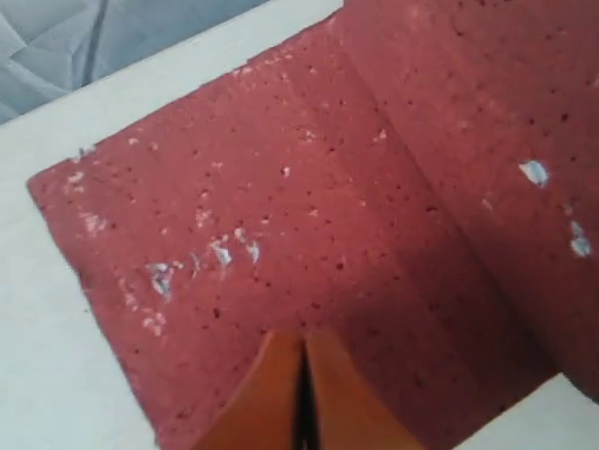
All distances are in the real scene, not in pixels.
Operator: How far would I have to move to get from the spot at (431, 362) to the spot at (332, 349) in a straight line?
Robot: The distance is about 5.1 cm.
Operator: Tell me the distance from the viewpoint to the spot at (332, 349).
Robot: 10.4 cm from the camera.
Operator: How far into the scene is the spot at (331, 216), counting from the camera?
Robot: I'd estimate 15.9 cm.
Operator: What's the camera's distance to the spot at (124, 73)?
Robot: It's 30.2 cm away.
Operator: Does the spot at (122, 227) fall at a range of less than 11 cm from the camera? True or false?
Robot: false
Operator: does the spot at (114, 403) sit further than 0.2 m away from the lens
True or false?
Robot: true
